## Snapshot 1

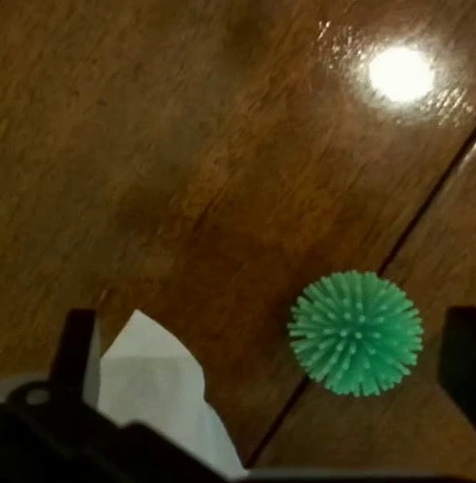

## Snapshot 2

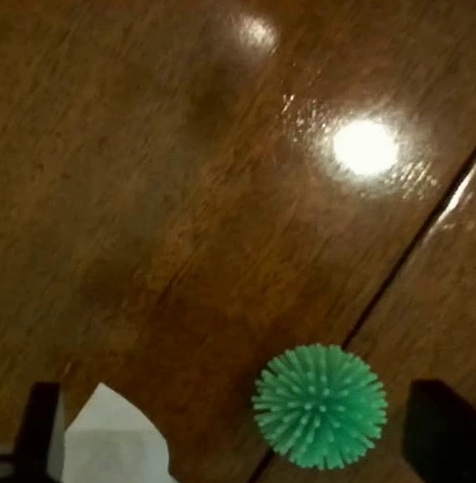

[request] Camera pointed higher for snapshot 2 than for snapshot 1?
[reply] yes
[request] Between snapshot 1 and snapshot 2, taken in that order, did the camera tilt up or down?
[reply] up
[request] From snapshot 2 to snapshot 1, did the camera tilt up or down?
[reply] down
